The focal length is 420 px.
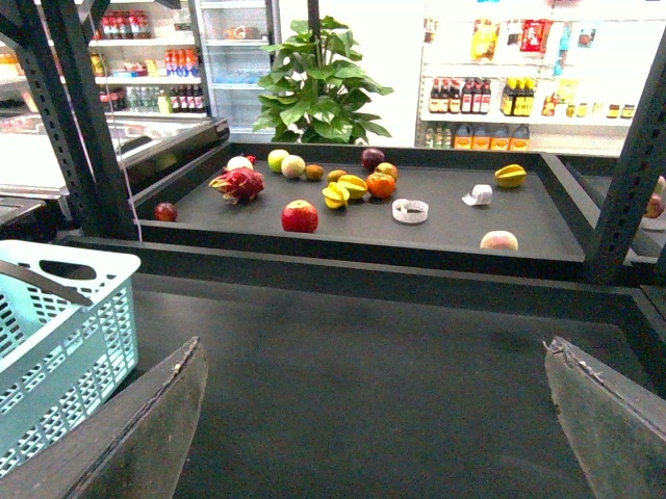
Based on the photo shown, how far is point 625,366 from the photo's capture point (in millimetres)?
657

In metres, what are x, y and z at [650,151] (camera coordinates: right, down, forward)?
(0.480, -0.157, 0.622)

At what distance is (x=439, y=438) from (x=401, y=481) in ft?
0.279

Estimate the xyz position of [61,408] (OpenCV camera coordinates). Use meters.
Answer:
(-0.350, 0.198, 0.528)

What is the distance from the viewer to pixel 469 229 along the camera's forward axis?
110.9cm

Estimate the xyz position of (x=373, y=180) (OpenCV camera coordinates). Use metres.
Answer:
(0.120, -0.227, 1.272)

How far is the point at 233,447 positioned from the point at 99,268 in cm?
32.7

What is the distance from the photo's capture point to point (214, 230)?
98.6cm

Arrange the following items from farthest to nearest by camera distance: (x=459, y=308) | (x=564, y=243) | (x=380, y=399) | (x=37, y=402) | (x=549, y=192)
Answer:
(x=549, y=192)
(x=564, y=243)
(x=459, y=308)
(x=380, y=399)
(x=37, y=402)

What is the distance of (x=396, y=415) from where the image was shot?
60.0 centimetres

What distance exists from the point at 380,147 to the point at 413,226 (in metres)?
0.533

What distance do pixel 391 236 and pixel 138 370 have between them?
66.4cm

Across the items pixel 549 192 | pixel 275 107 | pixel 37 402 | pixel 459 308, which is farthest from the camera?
pixel 275 107

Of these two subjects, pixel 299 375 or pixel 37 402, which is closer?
pixel 37 402

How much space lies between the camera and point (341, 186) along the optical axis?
1244 millimetres

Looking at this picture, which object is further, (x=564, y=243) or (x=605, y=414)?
(x=564, y=243)

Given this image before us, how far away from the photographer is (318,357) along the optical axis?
0.700 meters

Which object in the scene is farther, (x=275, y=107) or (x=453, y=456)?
(x=275, y=107)

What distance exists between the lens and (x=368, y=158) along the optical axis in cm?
149.3

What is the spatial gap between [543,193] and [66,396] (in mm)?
1324

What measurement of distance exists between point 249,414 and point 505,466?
0.356 metres

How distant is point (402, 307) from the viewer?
80.7 centimetres

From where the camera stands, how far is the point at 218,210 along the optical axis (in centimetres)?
124.6
